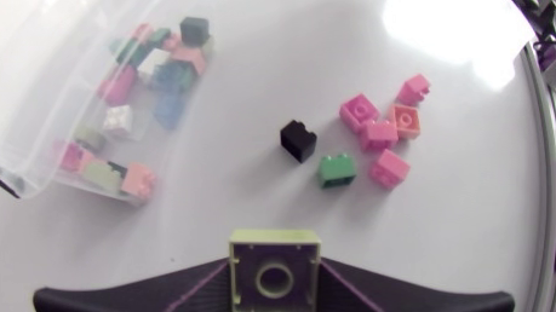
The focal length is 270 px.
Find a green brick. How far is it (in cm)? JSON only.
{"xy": [337, 166], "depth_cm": 24.5}
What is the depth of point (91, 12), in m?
0.23
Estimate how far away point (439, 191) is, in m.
0.27
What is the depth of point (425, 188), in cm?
26.6
